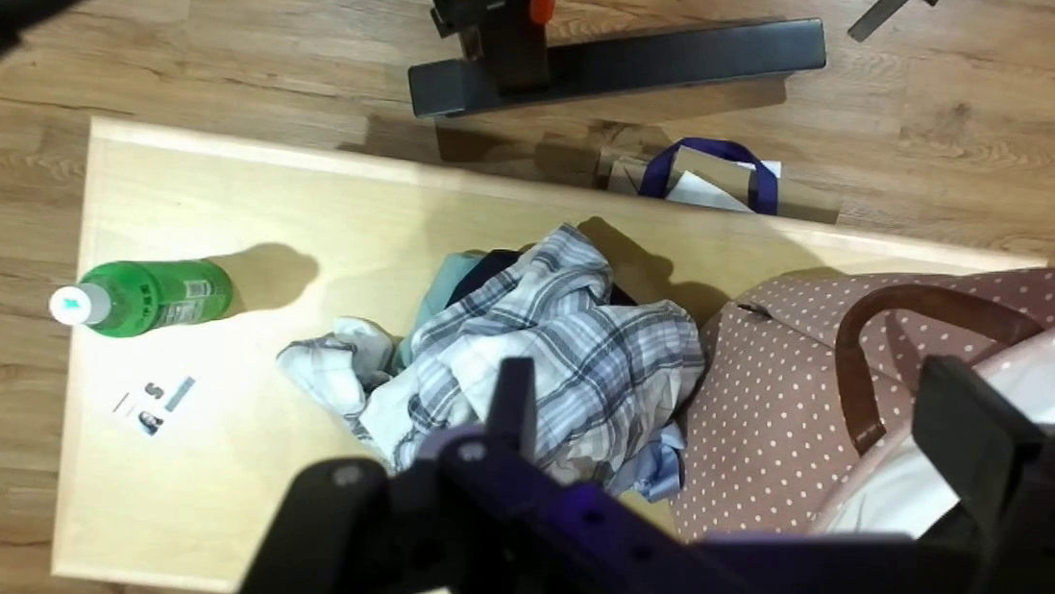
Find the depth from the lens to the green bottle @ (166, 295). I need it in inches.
24.9 inches
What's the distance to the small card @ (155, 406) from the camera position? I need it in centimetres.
76.9 centimetres
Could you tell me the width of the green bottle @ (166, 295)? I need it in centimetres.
6.5 centimetres
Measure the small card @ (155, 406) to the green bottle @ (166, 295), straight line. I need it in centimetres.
20.3 centimetres
